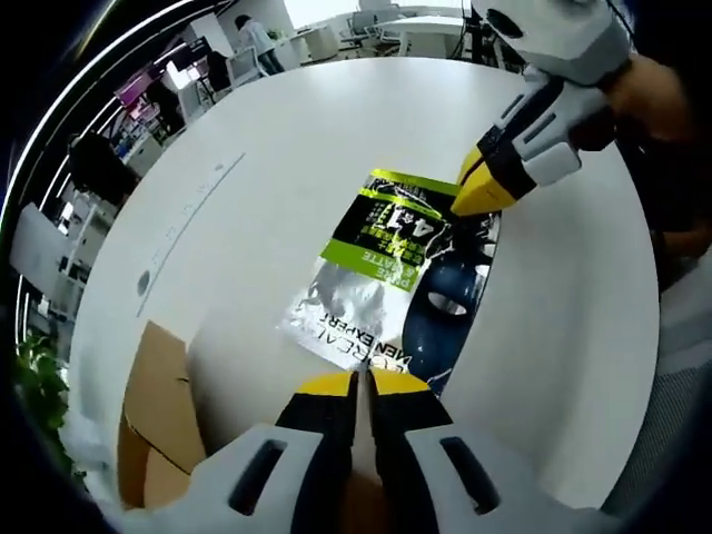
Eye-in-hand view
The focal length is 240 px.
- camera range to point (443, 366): 13 centimeters
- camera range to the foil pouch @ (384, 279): 16 centimeters
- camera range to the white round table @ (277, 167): 25 centimeters
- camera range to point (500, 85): 27 centimeters
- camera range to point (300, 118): 31 centimeters
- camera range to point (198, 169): 33 centimeters
